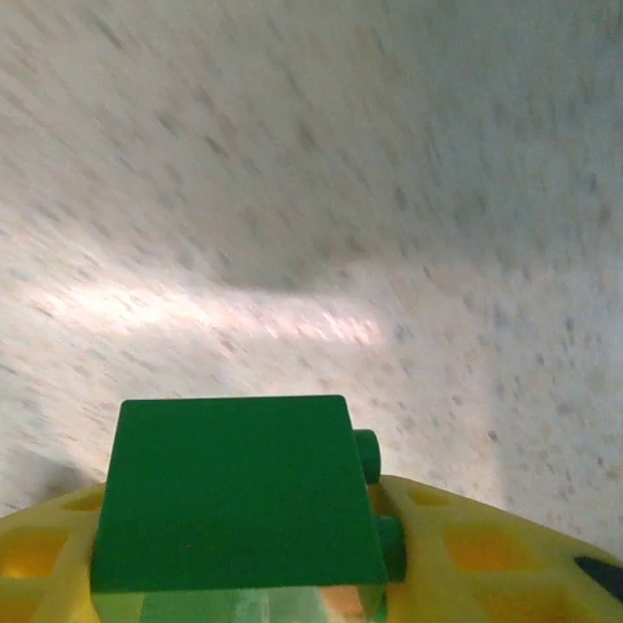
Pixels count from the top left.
how wide the green brick near (234, 499) is?
Answer: Approximately 40mm
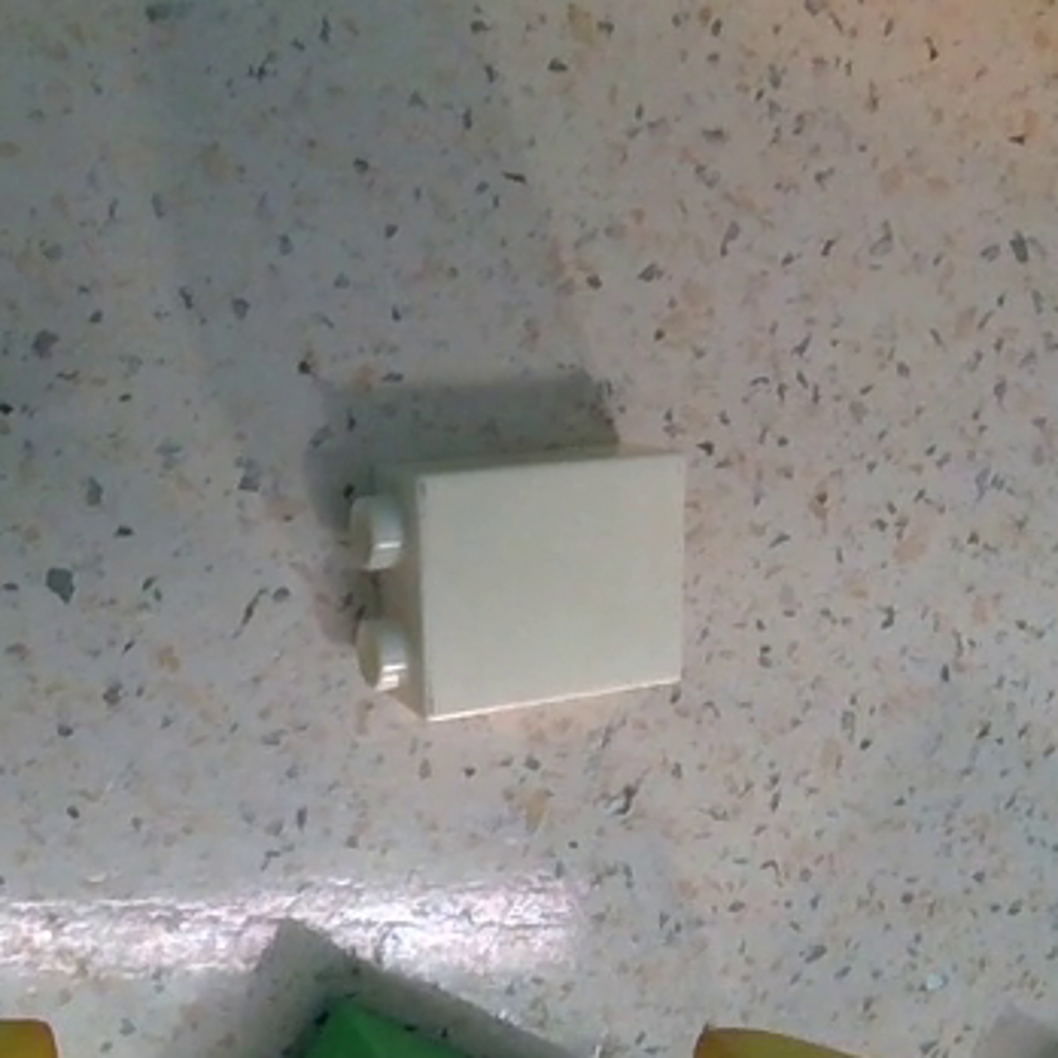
how wide the single cream brick near (548, 582) is?
Answer: Approximately 42mm
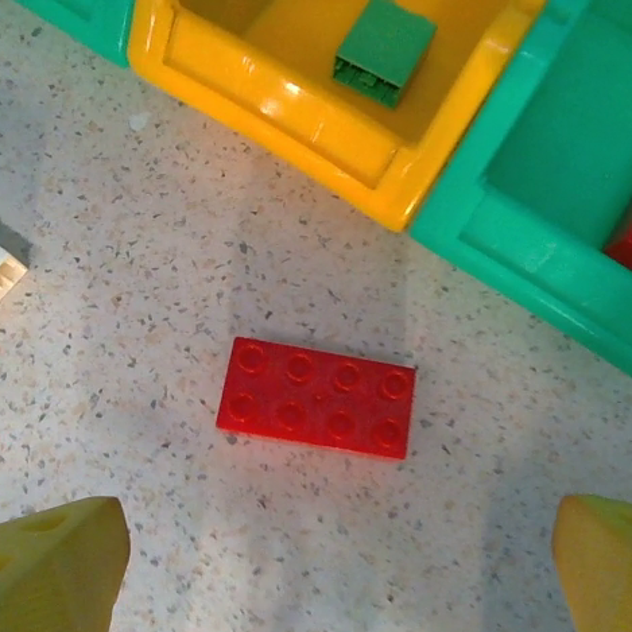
how wide the loose red brick near (317, 398) is?
Answer: Approximately 31mm
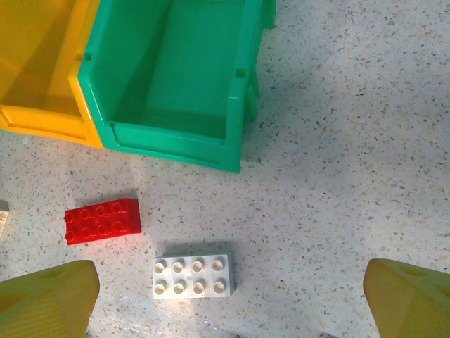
how wide the white brick near (193, 276) is?
Answer: Approximately 32mm
